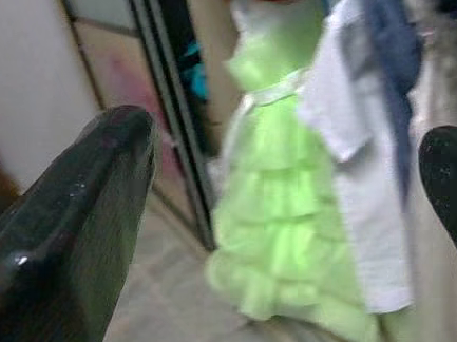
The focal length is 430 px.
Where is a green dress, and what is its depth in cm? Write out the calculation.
Pixel: (281, 262)
Edge pixels: (243, 42), (296, 317)
Apparent size = √((296 − 243)² + (317 − 42)²) = 280 px
Actual size ≈ 51.2 cm
Distance = focal length × actual size ÷ apparent size = 430 × 51.2 ÷ 280 = 78.6 cm
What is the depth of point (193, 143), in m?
1.019
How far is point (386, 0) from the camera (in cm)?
45.2
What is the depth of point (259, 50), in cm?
76.2
